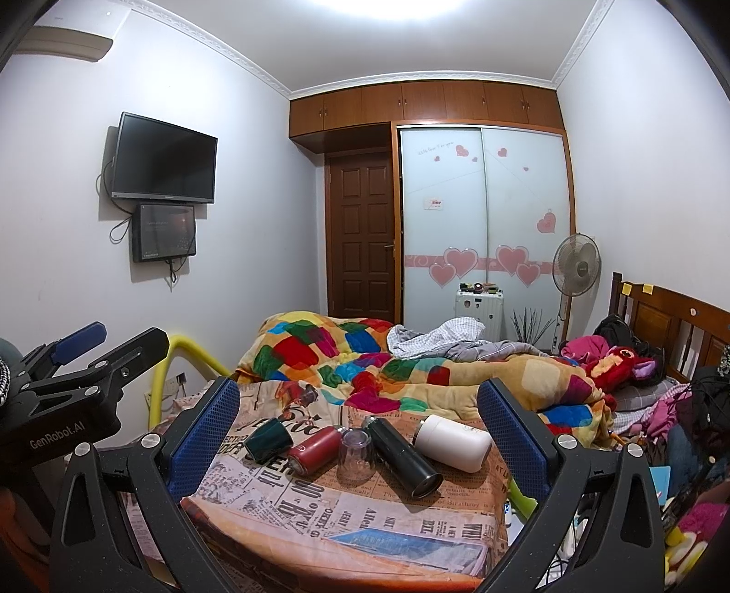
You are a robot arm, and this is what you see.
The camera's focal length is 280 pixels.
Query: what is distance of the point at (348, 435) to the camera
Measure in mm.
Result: 459
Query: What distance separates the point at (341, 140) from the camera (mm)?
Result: 2562
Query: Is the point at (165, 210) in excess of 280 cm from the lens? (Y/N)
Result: N
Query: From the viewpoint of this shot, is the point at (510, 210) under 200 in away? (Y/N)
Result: Y
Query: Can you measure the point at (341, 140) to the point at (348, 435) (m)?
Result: 2.789
